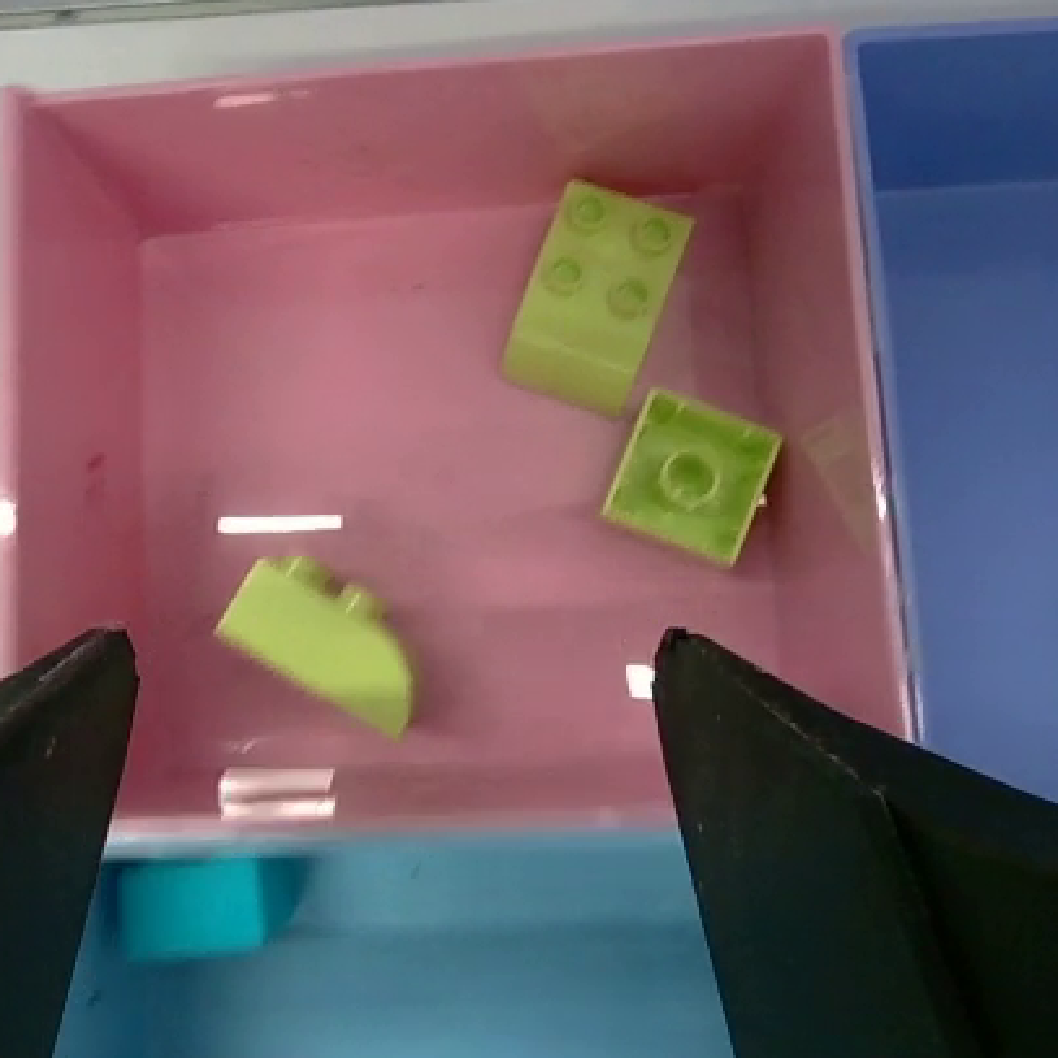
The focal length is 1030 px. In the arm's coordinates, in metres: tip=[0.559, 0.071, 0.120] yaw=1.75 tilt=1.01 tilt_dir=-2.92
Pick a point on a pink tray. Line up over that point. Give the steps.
Pink tray: at (269, 274)
Where the gripper would land: (426, 660)
Error right in the image ≈ -0.041 m
Error up in the image ≈ 0.101 m
Image right, in the arm's axes = (cos(yaw), sin(yaw)) = (cos(1.75), sin(1.75)) = (-0.178, 0.984)
Image up, in the arm's axes = (-sin(yaw), cos(yaw)) = (-0.984, -0.178)
Move = error right × image right + error up × image up = -0.041 × (-0.178, 0.984) + 0.101 × (-0.984, -0.178) = (-0.092, -0.058) m
Target = tip + move = (0.559, 0.071) + (-0.092, -0.058) = (0.467, 0.013) m
Length of the move = √((-0.092)² + (-0.058)²) = 0.109 m
Lined up before moving (within 0.02 m)? 0.109 ≥ 0.02, so no
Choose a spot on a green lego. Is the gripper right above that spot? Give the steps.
Green lego: at (690, 482)
Where the gripper would land: (426, 660)
Error right in the image ≈ 0.061 m
Error up in the image ≈ 0.040 m
Image right, in the arm's axes = (cos(yaw), sin(yaw)) = (cos(1.75), sin(1.75)) = (-0.178, 0.984)
Image up, in the arm's axes = (-sin(yaw), cos(yaw)) = (-0.984, -0.178)
Move = error right × image right + error up × image up = 0.061 × (-0.178, 0.984) + 0.040 × (-0.984, -0.178) = (-0.050, 0.053) m
Target = tip + move = (0.559, 0.071) + (-0.050, 0.053) = (0.509, 0.124) m
Length of the move = √((-0.050)² + 0.053²) = 0.073 m
Lined up (within 0.02 m)? 0.073 ≥ 0.02, so no
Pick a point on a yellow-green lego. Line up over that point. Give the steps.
Yellow-green lego: at (614, 248)
Where the gripper would land: (426, 660)
Error right in the image ≈ 0.047 m
Error up in the image ≈ 0.095 m
Image right, in the arm's axes = (cos(yaw), sin(yaw)) = (cos(1.75), sin(1.75)) = (-0.178, 0.984)
Image up, in the arm's axes = (-sin(yaw), cos(yaw)) = (-0.984, -0.178)
Move = error right × image right + error up × image up = 0.047 × (-0.178, 0.984) + 0.095 × (-0.984, -0.178) = (-0.102, 0.029) m
Target = tip + move = (0.559, 0.071) + (-0.102, 0.029) = (0.457, 0.100) m
Length of the move = √((-0.102)² + 0.029²) = 0.106 m
Lined up before moving (within 0.02 m)? 0.106 ≥ 0.02, so no
